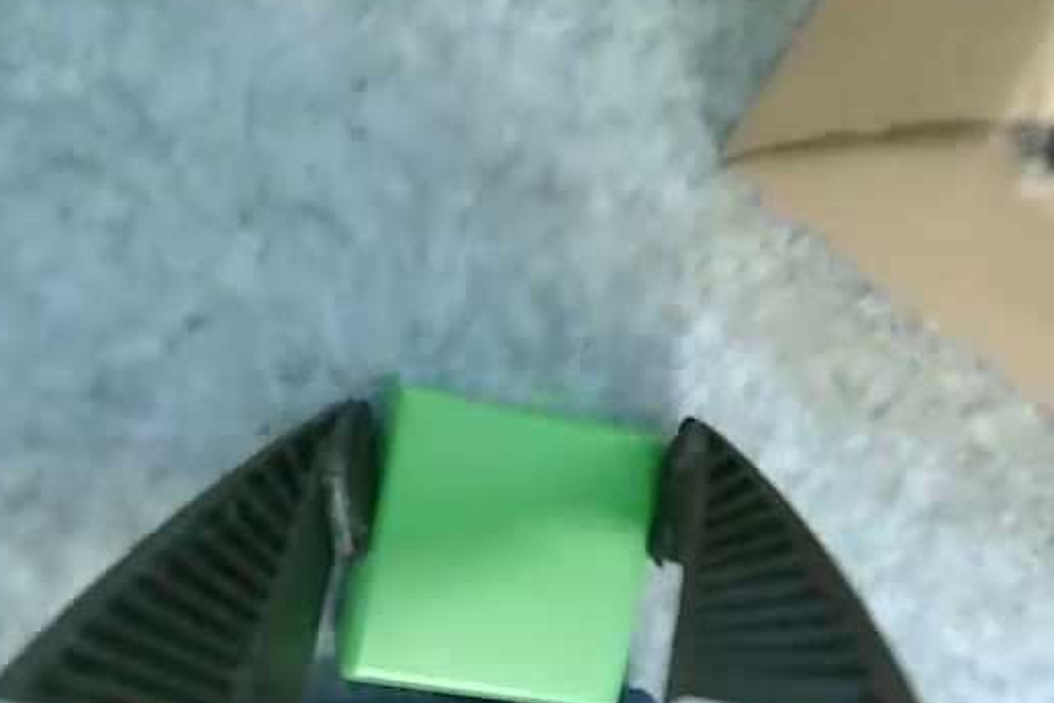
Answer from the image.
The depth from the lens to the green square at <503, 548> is 9.8 cm.
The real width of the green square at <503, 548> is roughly 2.9 cm.
